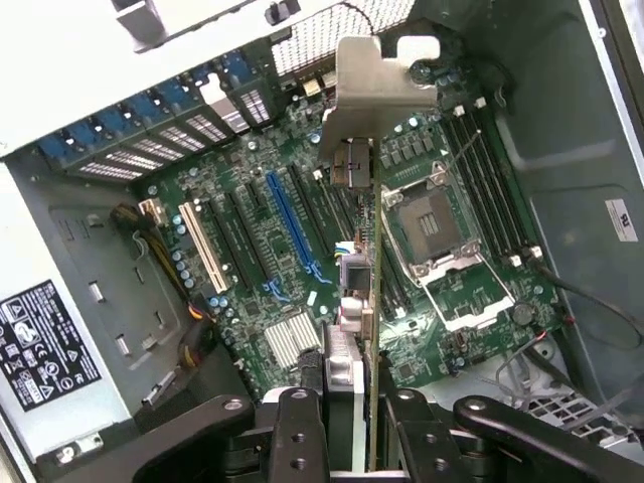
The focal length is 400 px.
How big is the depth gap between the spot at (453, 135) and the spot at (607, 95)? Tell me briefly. By about 129 millimeters.
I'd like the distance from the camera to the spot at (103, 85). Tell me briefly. About 209 millimeters.
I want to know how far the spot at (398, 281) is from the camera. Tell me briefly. Maybe 370 millimeters.
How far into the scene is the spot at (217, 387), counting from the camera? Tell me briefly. Depth: 302 millimeters.
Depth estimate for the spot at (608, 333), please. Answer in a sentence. The spot at (608, 333) sits about 326 millimeters away.
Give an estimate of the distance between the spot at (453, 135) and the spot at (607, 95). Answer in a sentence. My estimate is 138 millimeters.
